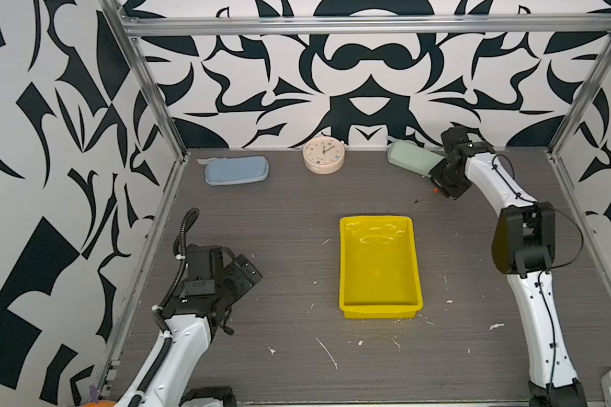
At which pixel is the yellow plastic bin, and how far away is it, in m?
(380, 278), 0.959 m
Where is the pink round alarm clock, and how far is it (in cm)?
(323, 155), 118.4 cm
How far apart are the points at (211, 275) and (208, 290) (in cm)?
2.6
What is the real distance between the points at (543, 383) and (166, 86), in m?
1.122
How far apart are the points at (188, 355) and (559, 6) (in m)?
1.056
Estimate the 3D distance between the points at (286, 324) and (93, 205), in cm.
50.5
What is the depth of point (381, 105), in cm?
116.6
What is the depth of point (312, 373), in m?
0.830
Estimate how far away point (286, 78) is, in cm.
109.8
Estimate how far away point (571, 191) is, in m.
1.198
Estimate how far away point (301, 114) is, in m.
1.178
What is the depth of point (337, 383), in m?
0.817
